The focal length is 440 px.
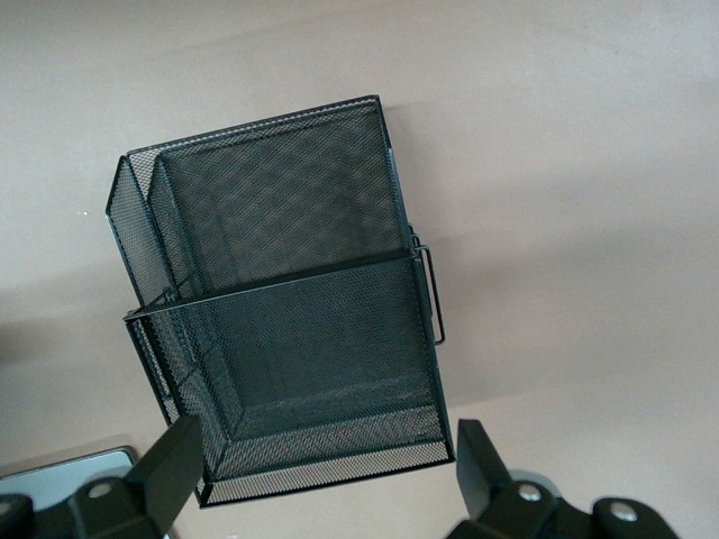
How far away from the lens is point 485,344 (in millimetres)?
532

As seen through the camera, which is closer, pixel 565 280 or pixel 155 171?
pixel 155 171

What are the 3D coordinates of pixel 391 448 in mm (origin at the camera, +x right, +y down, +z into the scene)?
(28, 172, 421)

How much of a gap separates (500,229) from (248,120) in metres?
0.303

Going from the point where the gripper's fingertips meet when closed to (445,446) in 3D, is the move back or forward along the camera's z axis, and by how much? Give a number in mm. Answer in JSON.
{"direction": "forward", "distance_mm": 247}

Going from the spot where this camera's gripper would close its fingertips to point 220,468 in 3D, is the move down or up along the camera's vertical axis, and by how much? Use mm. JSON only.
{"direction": "down", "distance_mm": 145}

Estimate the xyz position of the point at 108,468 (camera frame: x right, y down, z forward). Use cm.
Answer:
(-33.4, 26.0, 56.6)

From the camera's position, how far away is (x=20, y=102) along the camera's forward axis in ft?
1.504

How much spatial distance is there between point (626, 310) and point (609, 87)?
0.847 feet

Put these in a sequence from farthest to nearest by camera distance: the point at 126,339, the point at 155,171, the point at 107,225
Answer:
1. the point at 126,339
2. the point at 107,225
3. the point at 155,171

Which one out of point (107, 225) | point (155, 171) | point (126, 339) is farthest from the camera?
point (126, 339)

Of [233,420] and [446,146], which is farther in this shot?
[233,420]

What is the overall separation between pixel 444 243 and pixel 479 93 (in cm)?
16.4

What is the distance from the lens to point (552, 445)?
0.570m

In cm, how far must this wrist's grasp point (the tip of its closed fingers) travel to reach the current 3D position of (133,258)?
29.8

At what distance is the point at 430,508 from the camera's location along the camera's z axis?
1.948 ft

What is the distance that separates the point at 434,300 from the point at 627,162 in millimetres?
263

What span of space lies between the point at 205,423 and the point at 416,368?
246mm

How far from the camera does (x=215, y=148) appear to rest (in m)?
0.468

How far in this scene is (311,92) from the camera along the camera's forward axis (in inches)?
18.01

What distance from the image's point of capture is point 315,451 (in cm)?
43.9

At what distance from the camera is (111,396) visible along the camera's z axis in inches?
21.62

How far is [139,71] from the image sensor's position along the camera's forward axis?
1.480 feet

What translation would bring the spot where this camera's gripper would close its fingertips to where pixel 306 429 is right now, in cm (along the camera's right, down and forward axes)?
(-5.4, 12.1, 33.2)

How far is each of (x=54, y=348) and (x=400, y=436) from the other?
0.435m

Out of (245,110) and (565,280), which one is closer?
(245,110)

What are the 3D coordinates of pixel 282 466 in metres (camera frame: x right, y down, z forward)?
(-0.080, 0.195, 0.431)
